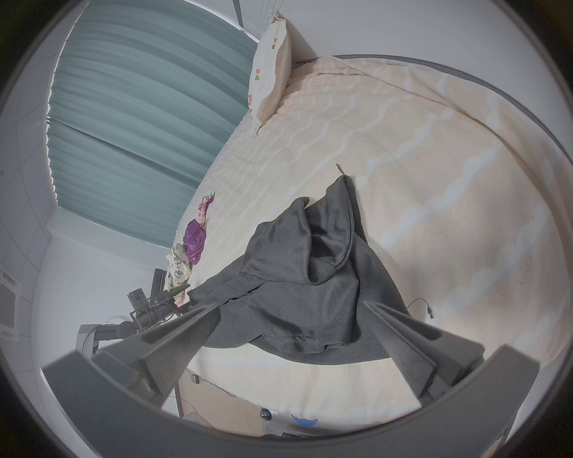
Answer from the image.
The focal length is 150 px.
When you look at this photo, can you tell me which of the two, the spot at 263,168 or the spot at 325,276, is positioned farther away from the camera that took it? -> the spot at 263,168
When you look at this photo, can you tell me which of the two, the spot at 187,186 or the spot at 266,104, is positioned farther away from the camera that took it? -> the spot at 187,186
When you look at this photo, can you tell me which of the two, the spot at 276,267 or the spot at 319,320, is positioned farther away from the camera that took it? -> the spot at 276,267
